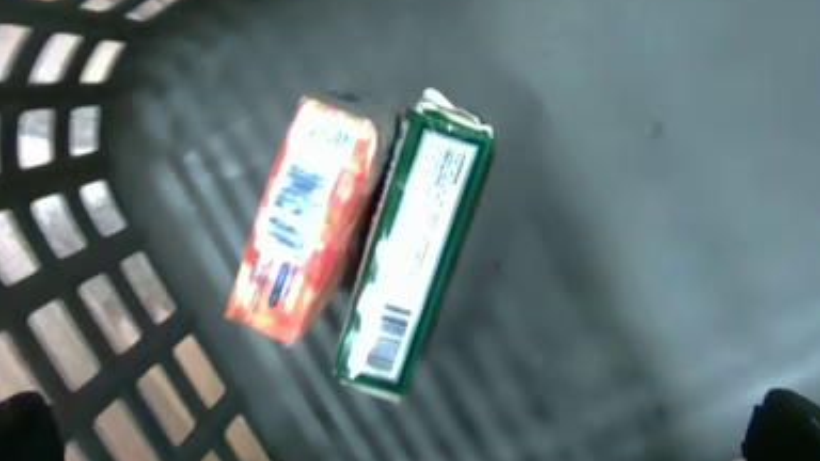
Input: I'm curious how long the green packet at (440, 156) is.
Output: It's about 9.5cm long.
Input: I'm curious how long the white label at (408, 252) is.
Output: It's about 8.0cm long.
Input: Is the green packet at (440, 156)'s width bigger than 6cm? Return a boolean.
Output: false
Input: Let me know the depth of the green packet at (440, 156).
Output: About 21.1cm.
